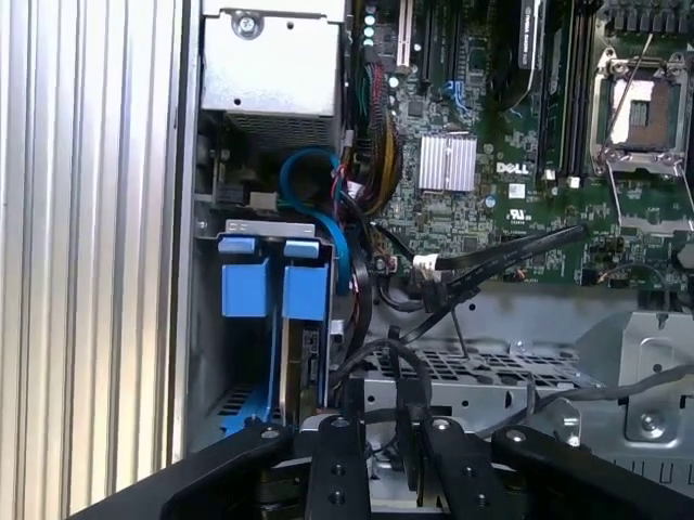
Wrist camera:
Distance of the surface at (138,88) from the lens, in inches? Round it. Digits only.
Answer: 14
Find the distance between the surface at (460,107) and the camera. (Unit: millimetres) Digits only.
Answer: 341
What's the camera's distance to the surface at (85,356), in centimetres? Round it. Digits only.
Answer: 37
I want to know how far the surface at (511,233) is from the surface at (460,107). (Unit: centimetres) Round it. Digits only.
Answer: 11
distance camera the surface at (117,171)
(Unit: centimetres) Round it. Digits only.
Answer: 36
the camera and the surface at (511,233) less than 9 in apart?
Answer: No
